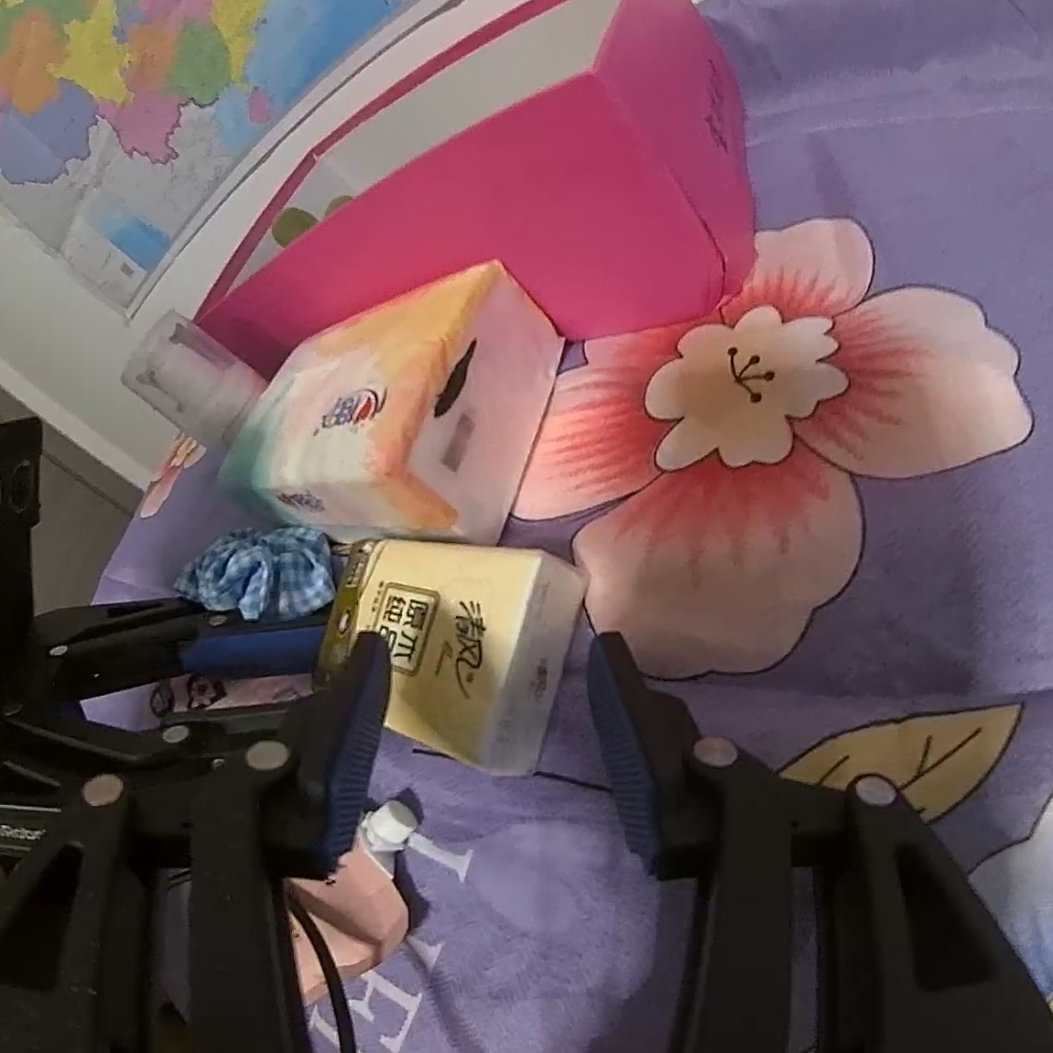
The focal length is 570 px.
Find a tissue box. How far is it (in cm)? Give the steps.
Position in the image: (473, 624)
Edges: (418, 742), (474, 547)
Size in the image = sqrt((474 - 418)**2 + (742 - 547)**2) = 203 px
Actual size ~ 5.1 cm
Distance = focal length * actual size / size in the image = 570 * 5.1 / 203 = 14.3 cm
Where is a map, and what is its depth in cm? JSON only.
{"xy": [107, 139], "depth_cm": 40.7}
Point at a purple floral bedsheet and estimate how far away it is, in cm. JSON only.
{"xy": [911, 515], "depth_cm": 9.8}
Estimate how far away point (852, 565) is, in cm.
10.2
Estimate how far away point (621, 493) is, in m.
0.159
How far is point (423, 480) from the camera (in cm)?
15.3
